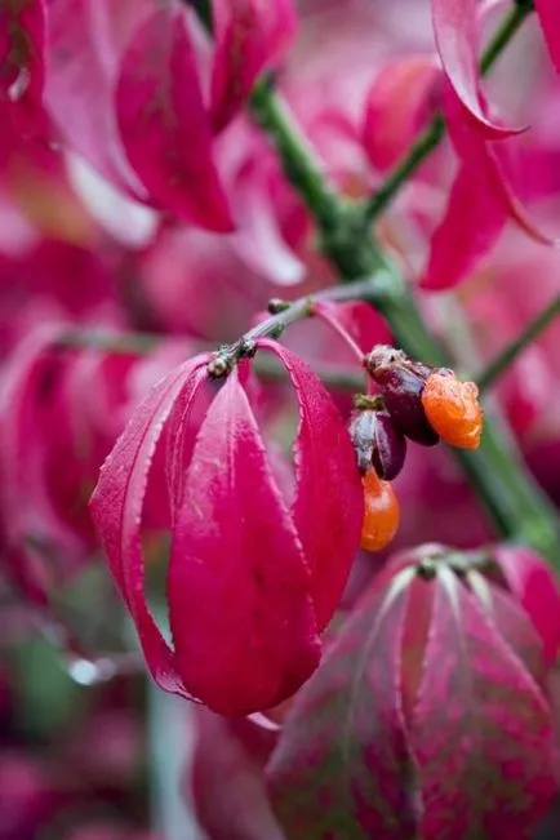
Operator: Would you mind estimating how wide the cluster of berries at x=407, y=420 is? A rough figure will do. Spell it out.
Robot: one centimetre
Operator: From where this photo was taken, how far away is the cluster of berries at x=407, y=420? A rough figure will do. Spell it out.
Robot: eighteen centimetres
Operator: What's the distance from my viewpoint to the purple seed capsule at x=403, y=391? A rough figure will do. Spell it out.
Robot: eighteen centimetres
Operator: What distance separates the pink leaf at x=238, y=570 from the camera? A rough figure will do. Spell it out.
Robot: seventeen centimetres
